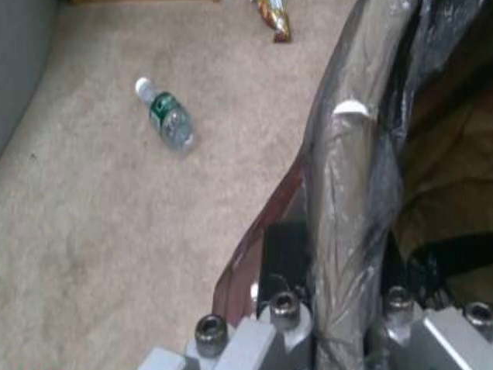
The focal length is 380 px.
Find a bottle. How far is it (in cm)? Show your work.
Location: (170, 119)
Endpoints: (139, 78), (190, 145)
Apparent size = √((190 − 139)² + (145 − 78)²) = 84 px
Physical size ≈ 16.2 cm
Distance from the camera = focal length × physical size / apparent size = 380 × 16.2 / 84 = 73.3 cm
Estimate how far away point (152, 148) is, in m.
0.705
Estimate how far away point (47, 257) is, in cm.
59.9
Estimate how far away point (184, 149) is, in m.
0.703
